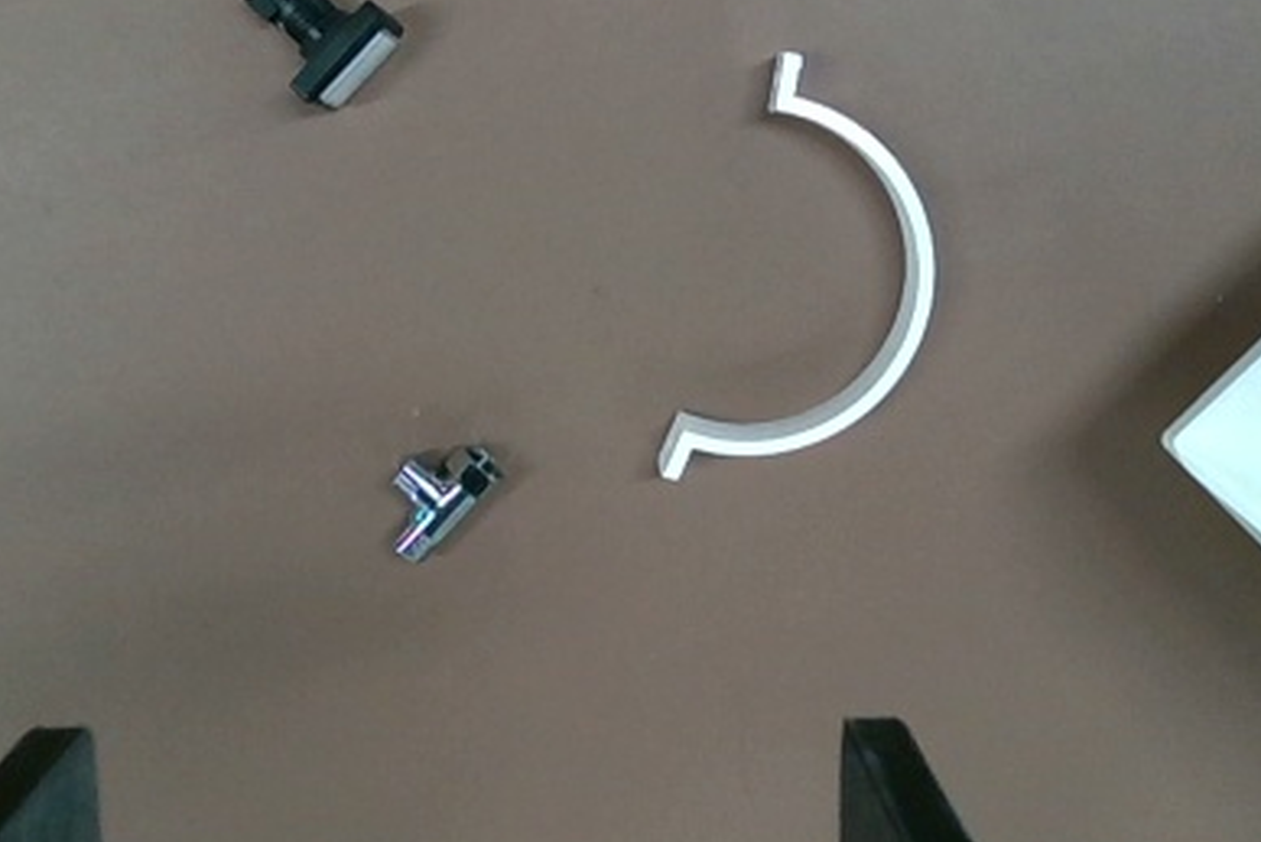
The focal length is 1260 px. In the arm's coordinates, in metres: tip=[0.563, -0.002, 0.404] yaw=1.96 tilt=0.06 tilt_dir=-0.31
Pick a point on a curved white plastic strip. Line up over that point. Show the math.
Curved white plastic strip: pixel (693, 437)
Going straight down, the gripper lands at: (568, 292)
Error right in the picture: about 0.055 m
Error up in the picture: about -0.064 m
Picture right, in the arm's axes = (cos(yaw), sin(yaw)) = (cos(1.96), sin(1.96)) = (-0.379, 0.925)
Picture up, in the arm's axes = (-sin(yaw), cos(yaw)) = (-0.925, -0.379)
Move = error right * picture right + error up * picture up = 0.055 * (-0.379, 0.925) + (-0.064) * (-0.925, -0.379) = (0.038, 0.075) m
Target = tip + move = (0.563, -0.002) + (0.038, 0.075) = (0.601, 0.073) m
Length of the move = sqrt(0.038^2 + 0.075^2) = 0.084 m
Lined up before the move (within 0.02 m)? 0.084 >= 0.02, so no
